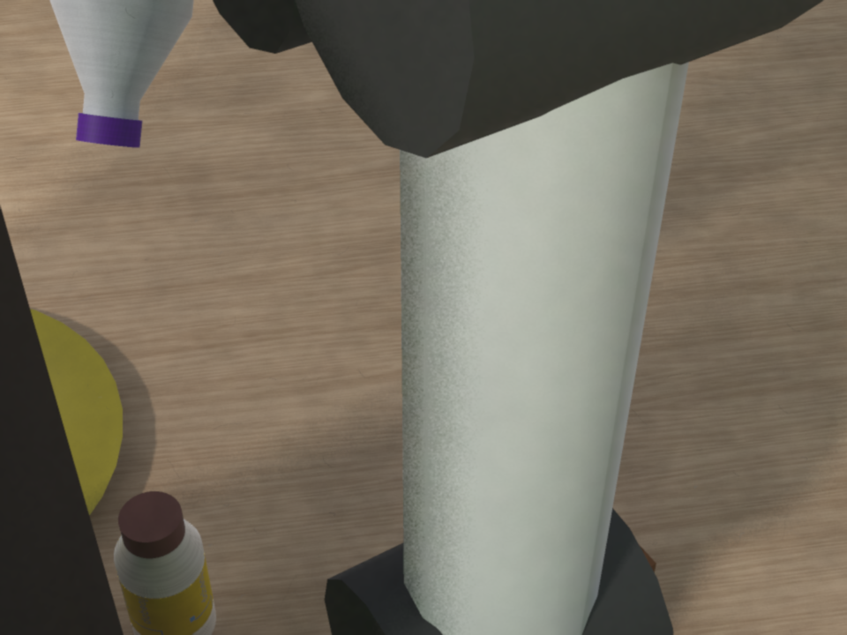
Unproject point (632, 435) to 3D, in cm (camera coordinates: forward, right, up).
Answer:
(79.7, 12.2, -6.9)

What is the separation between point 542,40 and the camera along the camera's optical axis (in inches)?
11.01

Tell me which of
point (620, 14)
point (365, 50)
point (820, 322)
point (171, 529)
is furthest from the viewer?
point (820, 322)

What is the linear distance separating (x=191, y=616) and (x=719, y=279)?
1.360ft

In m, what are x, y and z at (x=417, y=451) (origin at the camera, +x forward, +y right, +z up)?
(0.440, -0.002, -0.043)

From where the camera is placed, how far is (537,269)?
357 millimetres

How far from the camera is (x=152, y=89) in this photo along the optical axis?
1.043 metres

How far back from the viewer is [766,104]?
102.8 cm

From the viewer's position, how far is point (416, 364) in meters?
0.412

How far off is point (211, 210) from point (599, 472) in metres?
0.558

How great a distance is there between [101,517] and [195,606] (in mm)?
110

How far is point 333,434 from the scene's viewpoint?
798 millimetres

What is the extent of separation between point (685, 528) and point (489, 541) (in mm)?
330

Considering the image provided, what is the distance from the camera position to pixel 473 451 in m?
0.415

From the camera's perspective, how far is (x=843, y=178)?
3.166ft

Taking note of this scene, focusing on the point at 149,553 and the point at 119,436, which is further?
the point at 119,436

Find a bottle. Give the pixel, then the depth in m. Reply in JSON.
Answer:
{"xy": [162, 569], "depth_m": 0.646}
